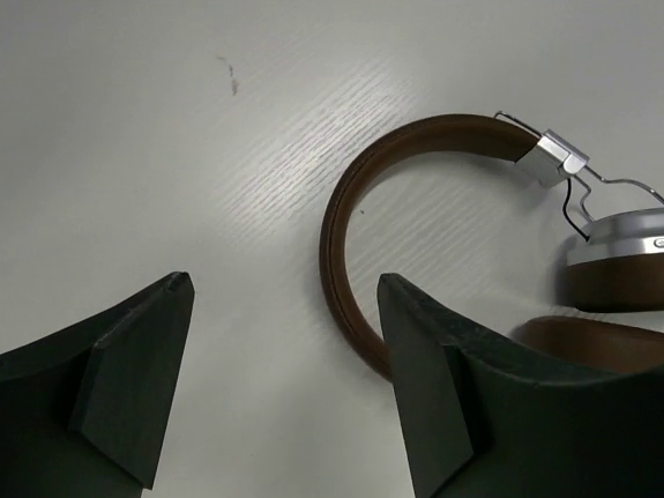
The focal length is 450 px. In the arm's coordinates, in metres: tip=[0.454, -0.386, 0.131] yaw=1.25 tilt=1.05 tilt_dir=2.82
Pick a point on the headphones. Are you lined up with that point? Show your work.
Headphones: pixel (616, 260)
Going straight down, the gripper lands at: (289, 290)
Offset right in the image ≈ 0.152 m
Offset up in the image ≈ 0.012 m
Image right, in the arm's axes = (cos(yaw), sin(yaw)) = (cos(1.25), sin(1.25)) = (0.315, 0.949)
Image up, in the arm's axes = (-sin(yaw), cos(yaw)) = (-0.949, 0.315)
Move = offset right × image right + offset up × image up = 0.152 × (0.315, 0.949) + 0.012 × (-0.949, 0.315) = (0.036, 0.148) m
Goal = tip + move = (0.454, -0.386) + (0.036, 0.148) = (0.490, -0.238) m
Distance to move = √(0.036² + 0.148²) = 0.152 m
Lined up (within 0.02 m)? 0.152 ≥ 0.02, so no
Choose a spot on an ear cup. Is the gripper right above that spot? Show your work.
Ear cup: pixel (624, 283)
Going straight down, the gripper lands at: (289, 290)
Offset right in the image ≈ 0.154 m
Offset up in the image ≈ 0.000 m
Image right, in the arm's axes = (cos(yaw), sin(yaw)) = (cos(1.25), sin(1.25)) = (0.315, 0.949)
Image up, in the arm's axes = (-sin(yaw), cos(yaw)) = (-0.949, 0.315)
Move = offset right × image right + offset up × image up = 0.154 × (0.315, 0.949) + 0.000 × (-0.949, 0.315) = (0.049, 0.146) m
Goal = tip + move = (0.454, -0.386) + (0.049, 0.146) = (0.503, -0.240) m
Distance to move = √(0.049² + 0.146²) = 0.154 m
Lined up (within 0.02 m)? 0.154 ≥ 0.02, so no
